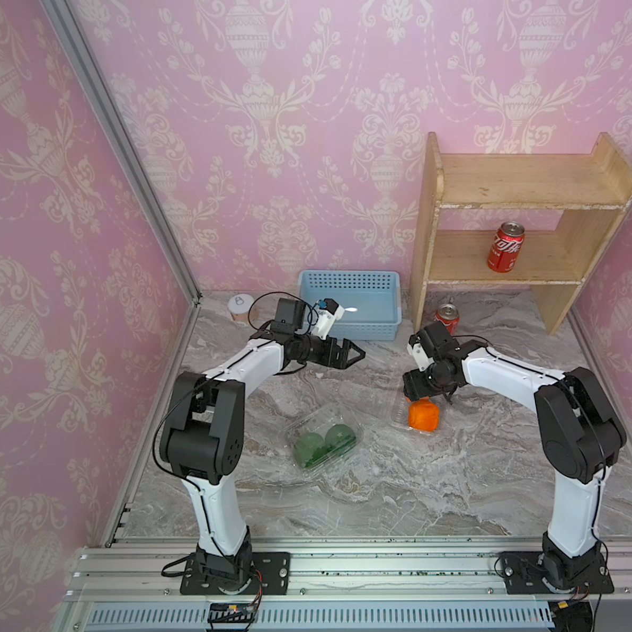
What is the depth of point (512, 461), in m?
0.90
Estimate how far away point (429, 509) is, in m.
0.83
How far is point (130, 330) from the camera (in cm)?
94.6
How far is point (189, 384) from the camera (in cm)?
52.7
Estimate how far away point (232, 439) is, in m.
0.53
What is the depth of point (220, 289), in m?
1.26
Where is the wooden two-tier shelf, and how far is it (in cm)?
(558, 264), 99.8 cm
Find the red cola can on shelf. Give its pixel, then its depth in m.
(503, 258), 0.949 m
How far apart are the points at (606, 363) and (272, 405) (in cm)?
91.9
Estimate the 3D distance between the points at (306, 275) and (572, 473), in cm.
86.8
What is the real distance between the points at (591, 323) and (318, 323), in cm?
84.1
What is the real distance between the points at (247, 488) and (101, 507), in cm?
30.5
